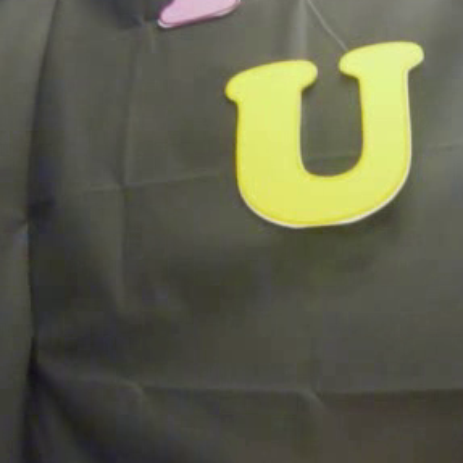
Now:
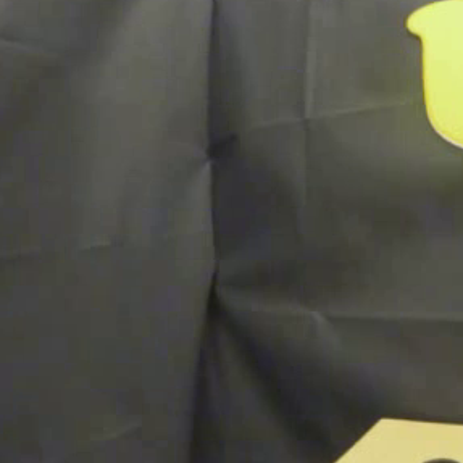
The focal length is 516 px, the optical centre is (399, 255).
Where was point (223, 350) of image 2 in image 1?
[47, 420]
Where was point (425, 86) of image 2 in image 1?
[237, 156]
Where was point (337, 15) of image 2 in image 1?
[162, 75]
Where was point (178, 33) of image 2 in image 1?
[9, 84]
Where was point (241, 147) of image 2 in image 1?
[58, 209]
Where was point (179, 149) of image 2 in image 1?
[1, 209]
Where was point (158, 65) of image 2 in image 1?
out of view
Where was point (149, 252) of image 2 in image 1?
out of view
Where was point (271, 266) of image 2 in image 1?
[86, 335]
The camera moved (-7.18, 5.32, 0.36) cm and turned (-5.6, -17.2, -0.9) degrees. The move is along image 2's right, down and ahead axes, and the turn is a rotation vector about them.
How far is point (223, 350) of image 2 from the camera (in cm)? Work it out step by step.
Same point in image 1: (47, 420)
Lens distortion: too large to triangulate
Estimated depth ≈ 113.0 cm
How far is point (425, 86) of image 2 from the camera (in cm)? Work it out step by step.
Same point in image 1: (237, 156)
Lens distortion: too large to triangulate
Estimated depth ≈ 91.4 cm
